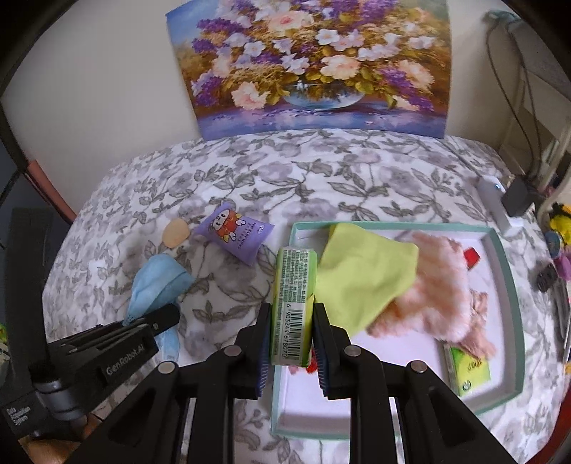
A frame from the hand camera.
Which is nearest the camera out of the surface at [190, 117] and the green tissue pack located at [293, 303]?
green tissue pack located at [293, 303]
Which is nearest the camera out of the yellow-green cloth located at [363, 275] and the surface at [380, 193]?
yellow-green cloth located at [363, 275]
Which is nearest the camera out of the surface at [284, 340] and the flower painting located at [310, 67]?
surface at [284, 340]
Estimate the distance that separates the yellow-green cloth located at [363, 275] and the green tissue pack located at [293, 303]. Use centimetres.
8.0
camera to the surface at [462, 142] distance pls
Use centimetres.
35.8
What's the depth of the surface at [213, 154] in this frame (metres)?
0.444
